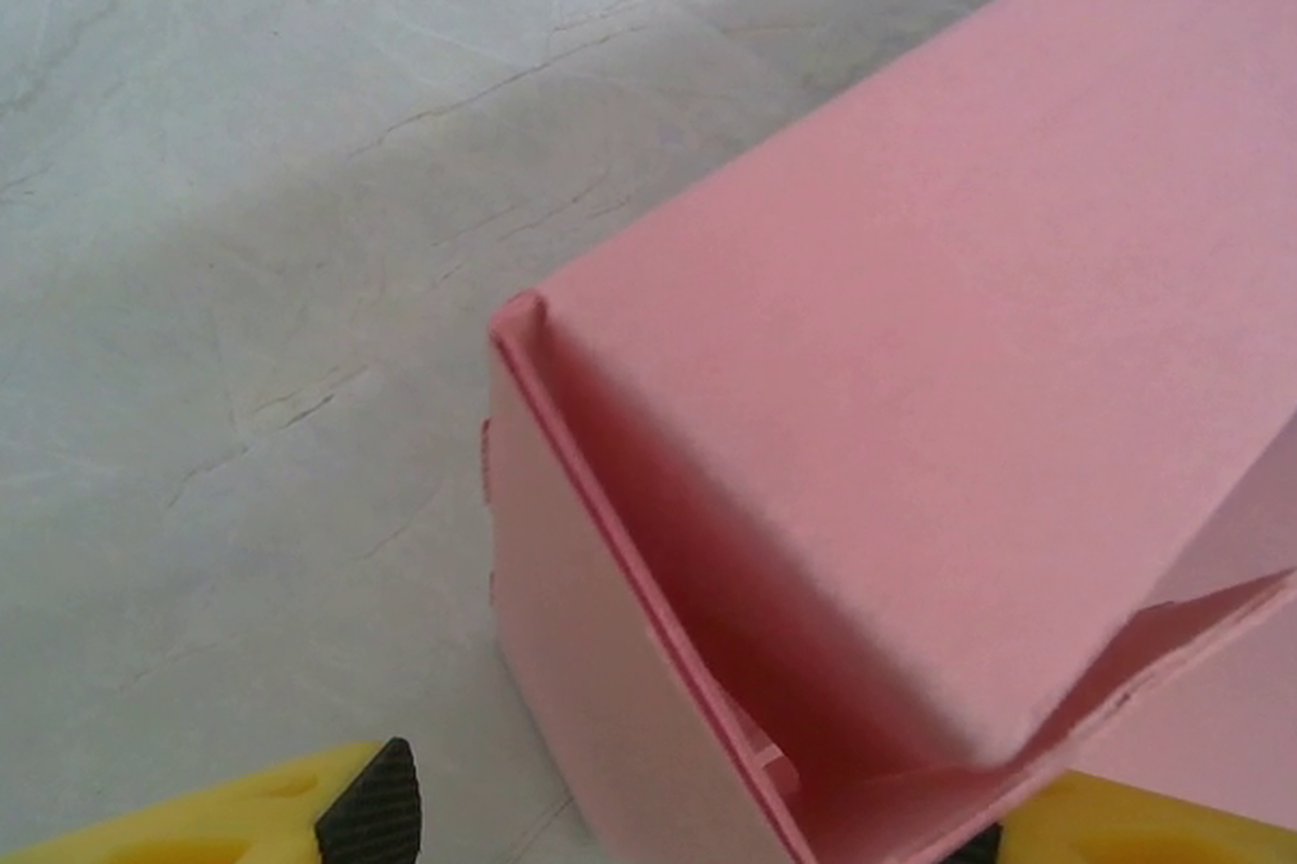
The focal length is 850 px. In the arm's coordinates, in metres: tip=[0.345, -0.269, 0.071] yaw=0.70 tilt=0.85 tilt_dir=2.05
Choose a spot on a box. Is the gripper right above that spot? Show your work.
Box: pixel (942, 378)
Spot straight below the gripper: (596, 787)
Gap right in the image ≈ 0.010 m
Gap up in the image ≈ 0.027 m
Image right, in the arm's axes = (cos(yaw), sin(yaw)) = (cos(0.70), sin(0.70)) = (0.765, 0.644)
Image up, in the arm's axes = (-sin(yaw), cos(yaw)) = (-0.644, 0.765)
Move = gap right · image right + gap up · image up = 0.010 · (0.765, 0.644) + 0.027 · (-0.644, 0.765) = (-0.010, 0.027) m
New position = tip + move = (0.345, -0.269) + (-0.010, 0.027) = (0.335, -0.242) m
Length of the move = √((-0.010)² + 0.027²) = 0.029 m
Lined up (within 0.02 m)? 0.029 ≥ 0.02, so no
